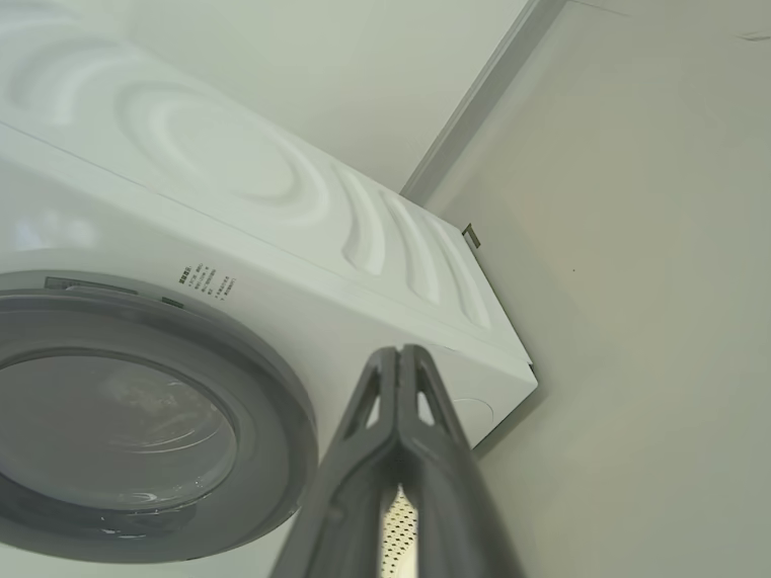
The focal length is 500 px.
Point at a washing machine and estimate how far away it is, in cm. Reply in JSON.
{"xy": [92, 281], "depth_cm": 45.1}
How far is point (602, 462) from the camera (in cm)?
54.8
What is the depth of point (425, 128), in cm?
108.1
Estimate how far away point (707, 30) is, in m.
0.68
